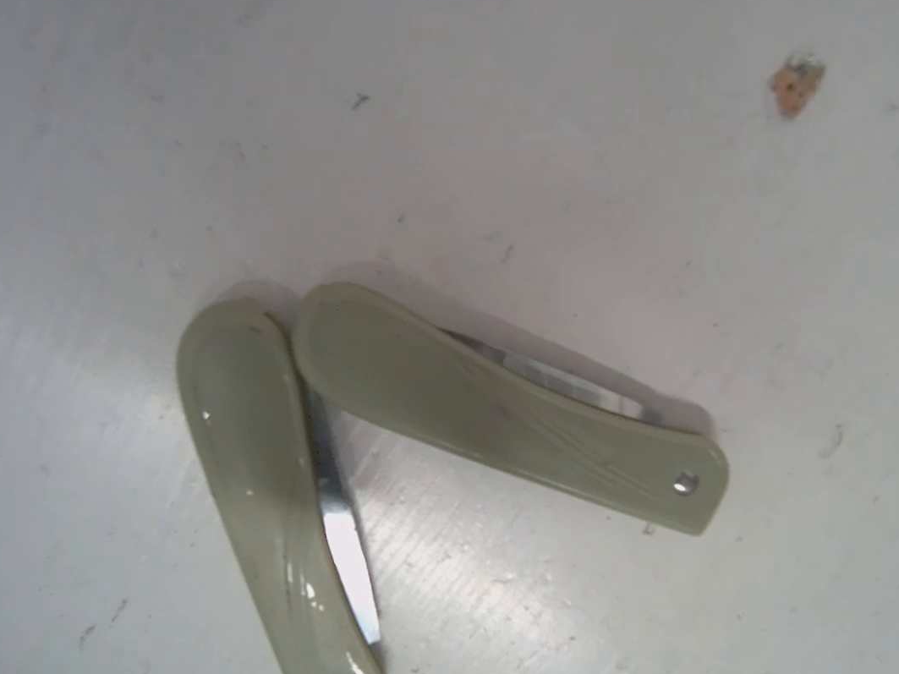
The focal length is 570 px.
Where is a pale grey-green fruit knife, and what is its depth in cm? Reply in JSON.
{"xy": [425, 382], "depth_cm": 11.4}
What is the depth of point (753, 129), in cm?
11.4
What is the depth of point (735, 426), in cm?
13.4
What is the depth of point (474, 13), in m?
0.102
